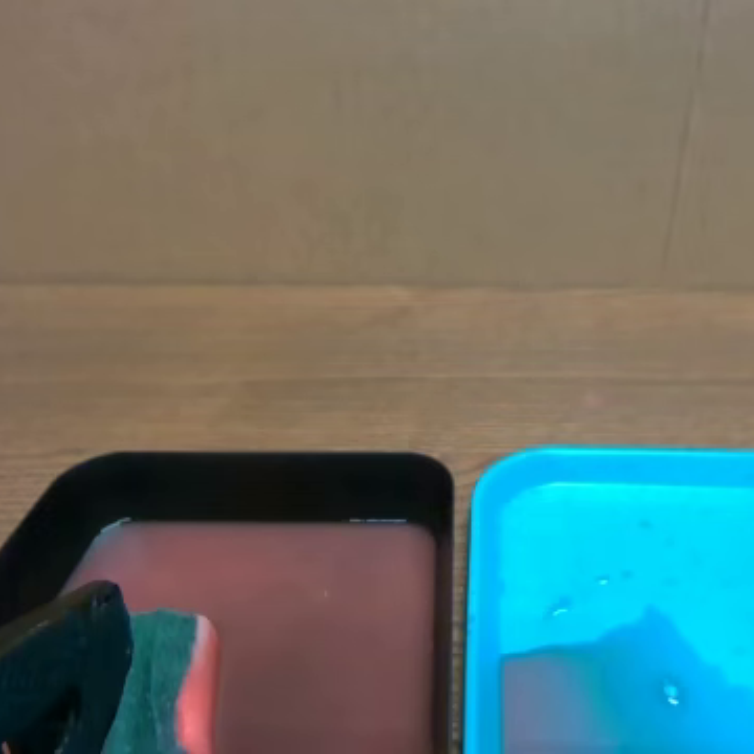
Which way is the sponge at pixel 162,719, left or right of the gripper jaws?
left

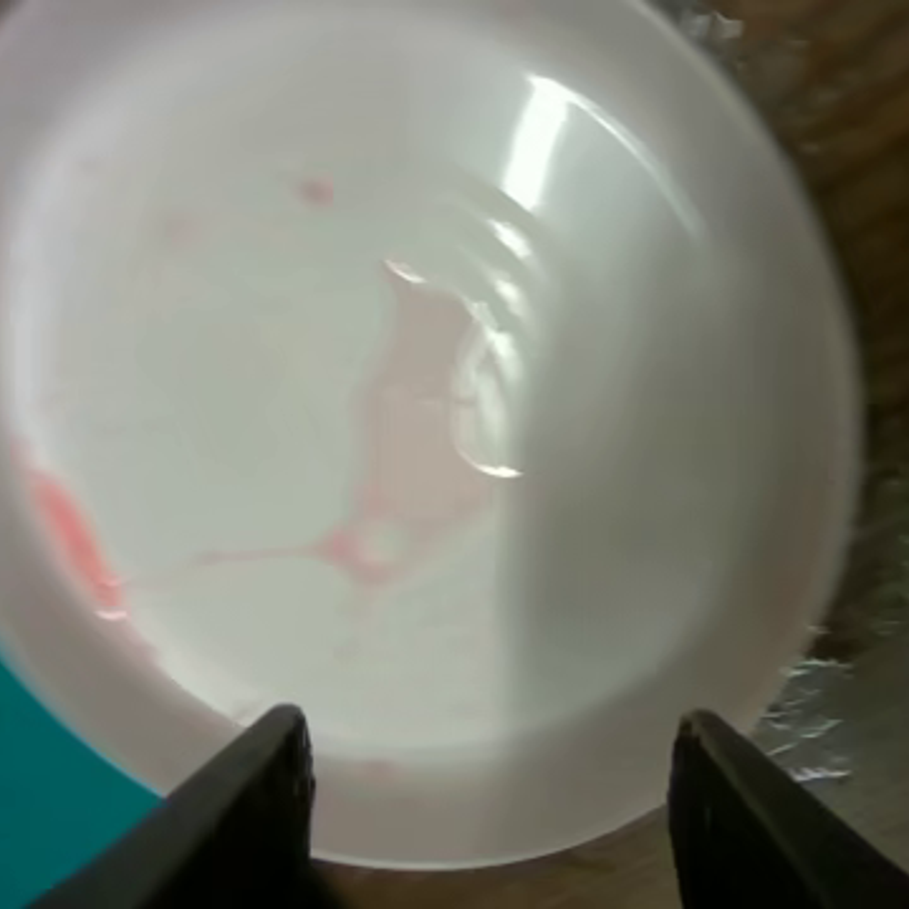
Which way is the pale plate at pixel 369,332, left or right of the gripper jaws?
left

